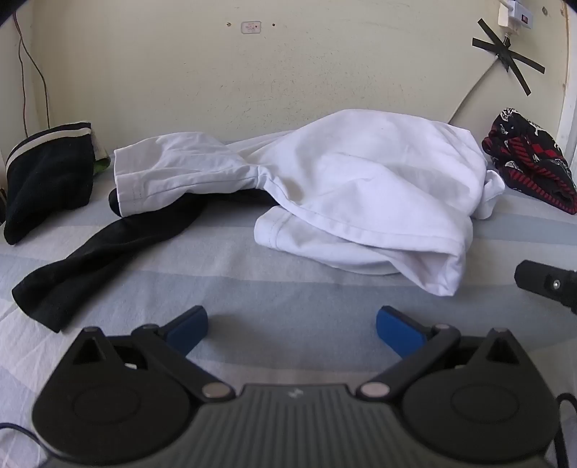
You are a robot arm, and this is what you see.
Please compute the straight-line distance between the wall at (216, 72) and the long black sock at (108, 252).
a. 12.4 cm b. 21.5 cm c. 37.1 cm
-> c
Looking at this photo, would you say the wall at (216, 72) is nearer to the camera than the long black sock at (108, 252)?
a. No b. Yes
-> a
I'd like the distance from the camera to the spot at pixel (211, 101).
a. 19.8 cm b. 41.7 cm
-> b
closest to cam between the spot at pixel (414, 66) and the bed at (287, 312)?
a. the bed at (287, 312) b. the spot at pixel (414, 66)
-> a
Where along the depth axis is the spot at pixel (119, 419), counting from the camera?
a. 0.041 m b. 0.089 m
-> a
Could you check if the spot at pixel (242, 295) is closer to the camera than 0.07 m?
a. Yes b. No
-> b
